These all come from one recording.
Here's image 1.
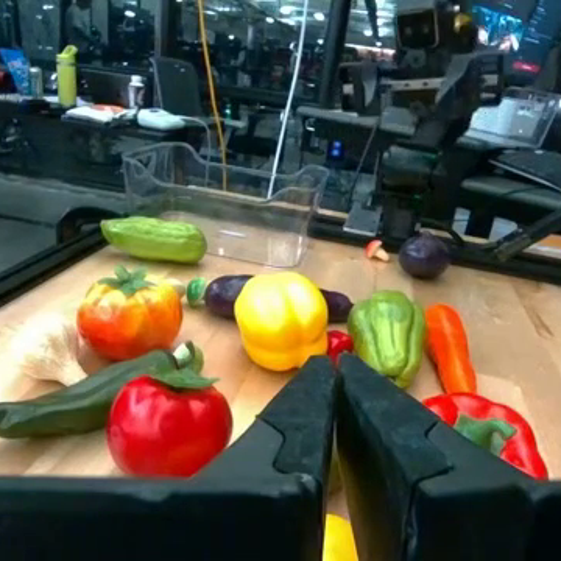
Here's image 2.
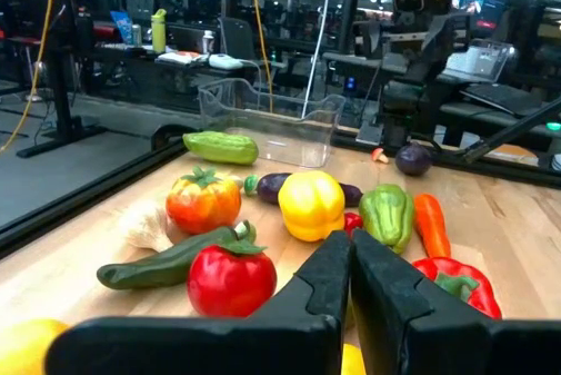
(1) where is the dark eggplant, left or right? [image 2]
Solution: right
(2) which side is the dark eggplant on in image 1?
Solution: right
